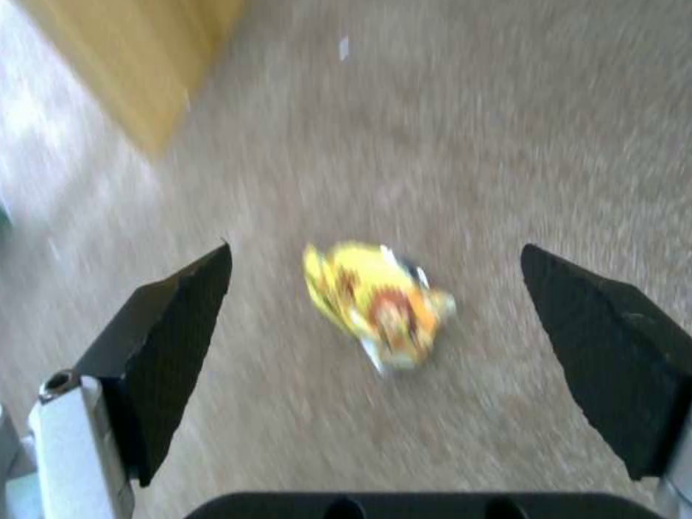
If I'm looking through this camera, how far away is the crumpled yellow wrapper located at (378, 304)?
252 mm.
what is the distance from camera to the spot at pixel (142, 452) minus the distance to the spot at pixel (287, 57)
-319 mm.
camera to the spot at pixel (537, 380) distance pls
231 mm.
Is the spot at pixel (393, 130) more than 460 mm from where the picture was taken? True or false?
False.
